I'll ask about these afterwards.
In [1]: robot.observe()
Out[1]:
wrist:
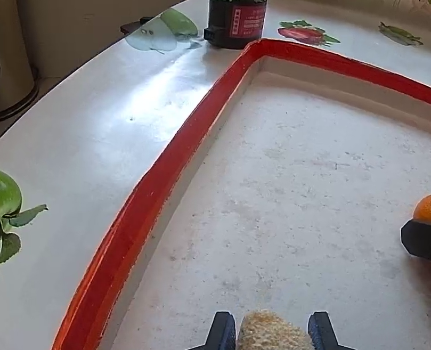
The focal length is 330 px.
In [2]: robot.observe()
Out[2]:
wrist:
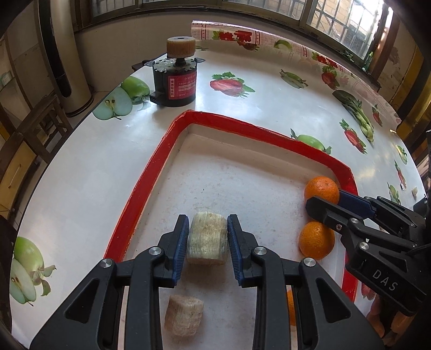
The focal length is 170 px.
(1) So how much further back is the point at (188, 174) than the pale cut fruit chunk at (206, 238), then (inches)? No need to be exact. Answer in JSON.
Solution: {"estimate_in": 2}
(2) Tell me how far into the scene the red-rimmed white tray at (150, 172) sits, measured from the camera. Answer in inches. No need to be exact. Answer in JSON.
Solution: {"estimate_in": 5}
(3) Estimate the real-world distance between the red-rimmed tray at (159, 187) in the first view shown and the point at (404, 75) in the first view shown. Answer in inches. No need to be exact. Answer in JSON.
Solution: {"estimate_in": 12}
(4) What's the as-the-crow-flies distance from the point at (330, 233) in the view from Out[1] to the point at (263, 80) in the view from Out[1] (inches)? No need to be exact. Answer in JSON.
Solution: {"estimate_in": 6}
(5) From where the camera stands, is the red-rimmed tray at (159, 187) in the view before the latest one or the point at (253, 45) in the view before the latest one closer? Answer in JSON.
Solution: {"estimate": "red-rimmed tray at (159, 187) in the view before the latest one"}
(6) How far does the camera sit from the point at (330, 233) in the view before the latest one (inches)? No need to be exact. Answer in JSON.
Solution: {"estimate_in": 6}
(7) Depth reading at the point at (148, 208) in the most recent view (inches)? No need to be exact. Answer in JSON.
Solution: {"estimate_in": 5}
